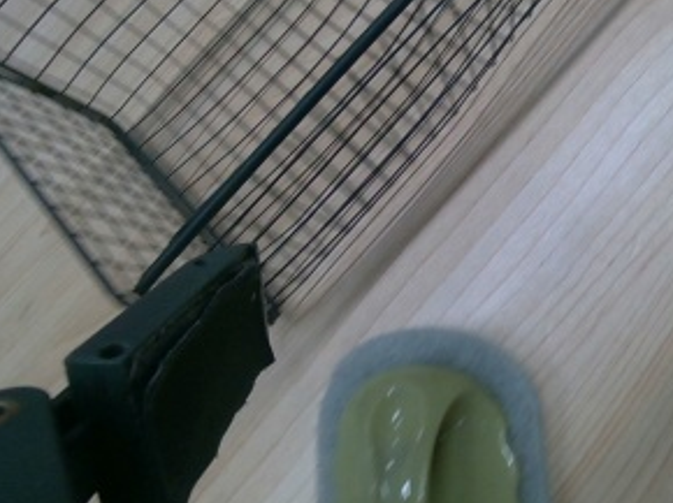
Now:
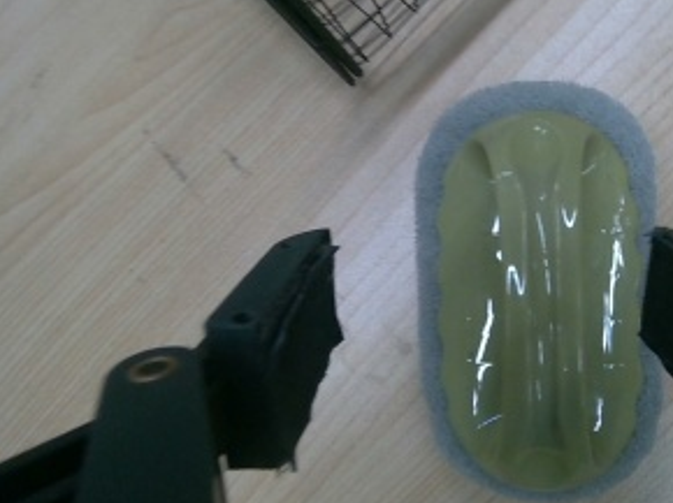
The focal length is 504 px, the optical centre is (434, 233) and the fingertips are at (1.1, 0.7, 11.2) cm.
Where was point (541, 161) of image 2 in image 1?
[398, 432]
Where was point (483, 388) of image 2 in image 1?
out of view
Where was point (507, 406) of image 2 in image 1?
out of view
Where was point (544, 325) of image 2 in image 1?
out of view
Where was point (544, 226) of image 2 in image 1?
[391, 500]
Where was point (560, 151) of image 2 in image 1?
[418, 421]
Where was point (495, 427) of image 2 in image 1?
out of view
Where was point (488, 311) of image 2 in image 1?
out of view
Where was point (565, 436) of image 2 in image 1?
out of view
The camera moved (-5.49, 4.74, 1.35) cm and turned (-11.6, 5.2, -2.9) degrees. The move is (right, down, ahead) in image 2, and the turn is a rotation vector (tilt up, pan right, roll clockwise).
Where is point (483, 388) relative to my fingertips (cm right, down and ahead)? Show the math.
Match in image 1: out of view, so can't triangulate
Depth ≈ 15.1 cm
Right of the camera = (x − centre x) × depth / focal length = (483 − 434) × 15.1 / 504 = 1.5 cm
Down from the camera = (y − centre y) × depth / focal length = (388 − 233) × 15.1 / 504 = 4.6 cm
From the fingertips = (right, down, depth) − fingertips = (1.5, 4.6, 15.1) − (1.1, 0.7, 11.2) = (0.4, 3.9, 3.9) cm
Would closing now pinch that exact spot? no
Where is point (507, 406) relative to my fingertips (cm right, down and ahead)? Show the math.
Match in image 1: out of view, so can't triangulate
Depth ≈ 14.9 cm
Right of the camera = (x − centre x) × depth / focal length = (507 − 434) × 14.9 / 504 = 2.2 cm
Down from the camera = (y − centre y) × depth / focal length = (406 − 233) × 14.9 / 504 = 5.1 cm
From the fingertips = (right, down, depth) − fingertips = (2.2, 5.1, 14.9) − (1.1, 0.7, 11.2) = (1.1, 4.4, 3.7) cm
Would closing now pinch that exact spot? no
